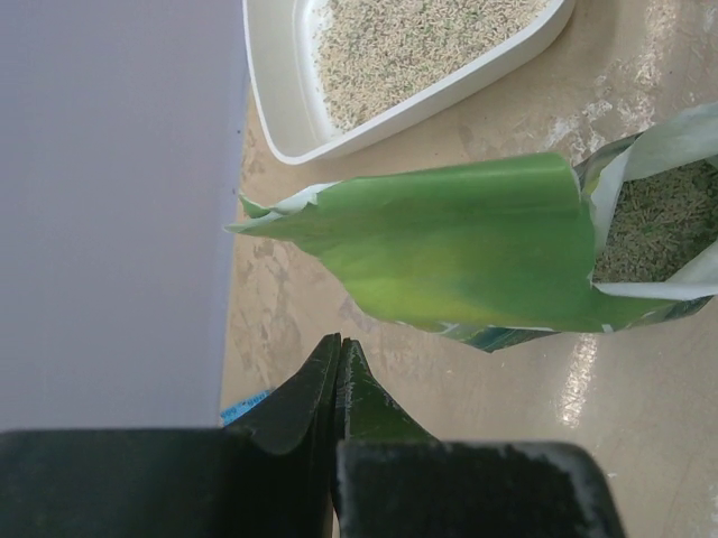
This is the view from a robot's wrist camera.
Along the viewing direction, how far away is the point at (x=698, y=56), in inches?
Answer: 12.5in.
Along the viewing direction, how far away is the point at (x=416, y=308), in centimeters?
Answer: 20.1cm.
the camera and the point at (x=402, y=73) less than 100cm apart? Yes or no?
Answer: Yes.
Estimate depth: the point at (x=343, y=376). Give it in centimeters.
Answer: 10.4cm.
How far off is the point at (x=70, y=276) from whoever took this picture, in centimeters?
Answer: 55.3cm.
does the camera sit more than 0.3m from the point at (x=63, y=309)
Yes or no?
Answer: Yes.
